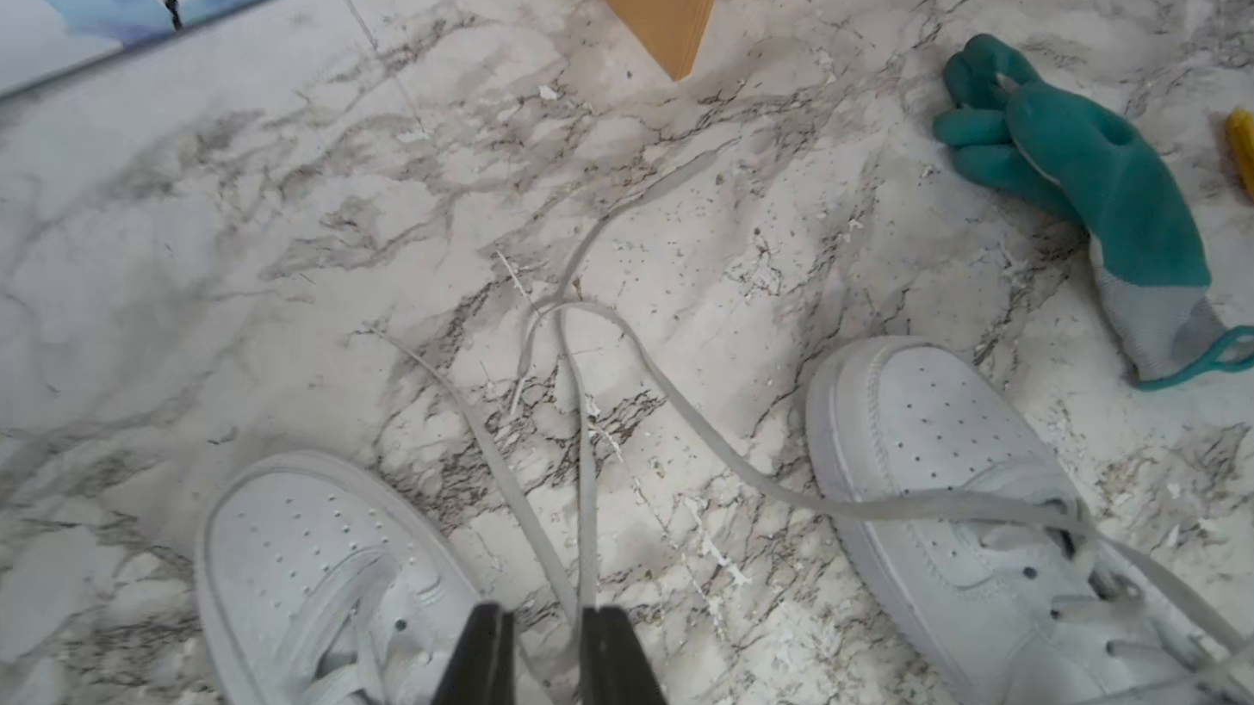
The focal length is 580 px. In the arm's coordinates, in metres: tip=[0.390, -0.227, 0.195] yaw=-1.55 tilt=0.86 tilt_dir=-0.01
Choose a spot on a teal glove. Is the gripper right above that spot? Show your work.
Teal glove: pixel (1039, 145)
Going straight down, the gripper lands at: (527, 584)
Gap right in the picture ≈ 0.274 m
Gap up in the picture ≈ 0.204 m
Picture right, in the arm's axes = (cos(yaw), sin(yaw)) = (cos(-1.55), sin(-1.55)) = (0.021, -1.000)
Picture up, in the arm's axes = (-sin(yaw), cos(yaw)) = (1.000, 0.021)
Move = gap right × picture right + gap up × picture up = 0.274 × (0.021, -1.000) + 0.204 × (1.000, 0.021) = (0.210, -0.270) m
Target = tip + move = (0.390, -0.227) + (0.210, -0.270) = (0.600, -0.497) m
Distance to move = √(0.210² + (-0.270)²) = 0.342 m
Lined up (within 0.02 m)? 0.342 ≥ 0.02, so no
